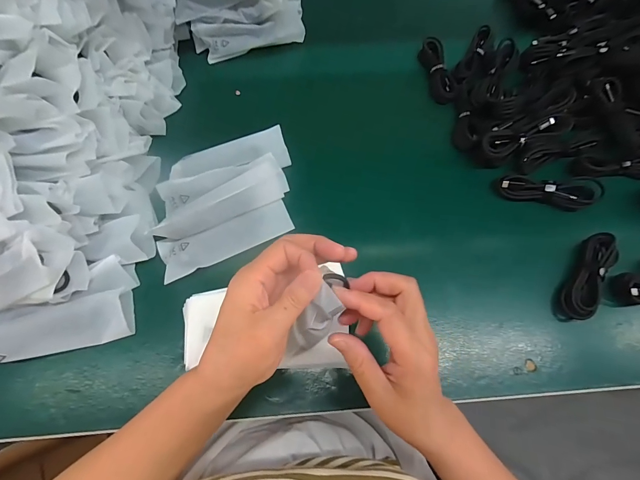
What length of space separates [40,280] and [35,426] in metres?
0.153

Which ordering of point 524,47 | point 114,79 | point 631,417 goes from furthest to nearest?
point 631,417 > point 524,47 > point 114,79

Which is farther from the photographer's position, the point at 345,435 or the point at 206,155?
the point at 206,155

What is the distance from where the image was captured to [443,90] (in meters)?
0.469

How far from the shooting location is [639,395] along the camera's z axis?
97.2 centimetres

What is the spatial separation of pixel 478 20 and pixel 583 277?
413 mm

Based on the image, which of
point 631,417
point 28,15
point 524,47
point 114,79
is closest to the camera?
point 28,15

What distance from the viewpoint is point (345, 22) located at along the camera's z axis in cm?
53.6

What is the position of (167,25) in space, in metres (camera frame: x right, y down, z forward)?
(-0.220, -0.309, 0.468)

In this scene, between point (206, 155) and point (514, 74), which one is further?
point (514, 74)

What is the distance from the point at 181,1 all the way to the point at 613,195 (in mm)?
669

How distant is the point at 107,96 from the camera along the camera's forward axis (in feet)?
1.301

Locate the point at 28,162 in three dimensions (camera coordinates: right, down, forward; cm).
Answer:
(-30.1, -8.0, 33.5)

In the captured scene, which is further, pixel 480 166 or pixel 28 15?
pixel 480 166

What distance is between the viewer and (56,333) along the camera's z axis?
0.346 metres

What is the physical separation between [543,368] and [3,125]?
0.601 meters

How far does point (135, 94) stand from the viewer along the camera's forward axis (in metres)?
0.416

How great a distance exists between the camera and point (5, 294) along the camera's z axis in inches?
12.49

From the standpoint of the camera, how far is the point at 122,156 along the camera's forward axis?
0.393 meters

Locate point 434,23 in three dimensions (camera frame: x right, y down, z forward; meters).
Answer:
(0.184, -0.347, 0.519)

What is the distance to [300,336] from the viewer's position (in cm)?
28.9

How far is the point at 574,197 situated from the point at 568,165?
0.054 meters

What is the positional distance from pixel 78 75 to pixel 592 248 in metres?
0.600
